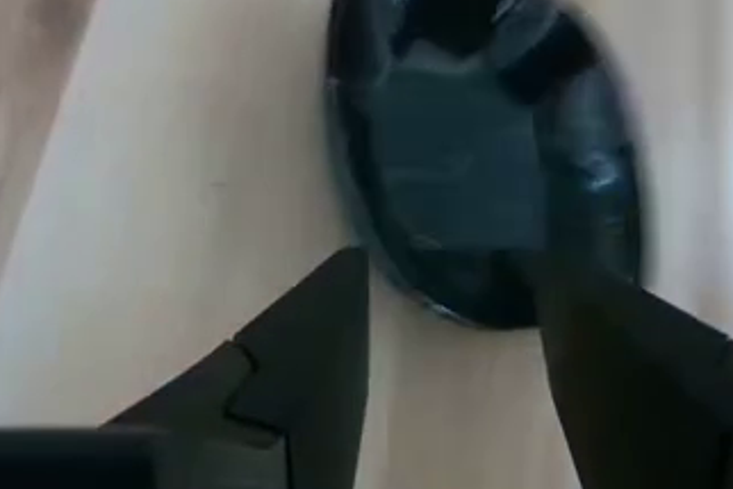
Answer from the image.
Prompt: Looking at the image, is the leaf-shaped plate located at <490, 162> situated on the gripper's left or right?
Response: The answer is right.

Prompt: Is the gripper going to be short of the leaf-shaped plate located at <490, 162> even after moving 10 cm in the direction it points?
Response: No.

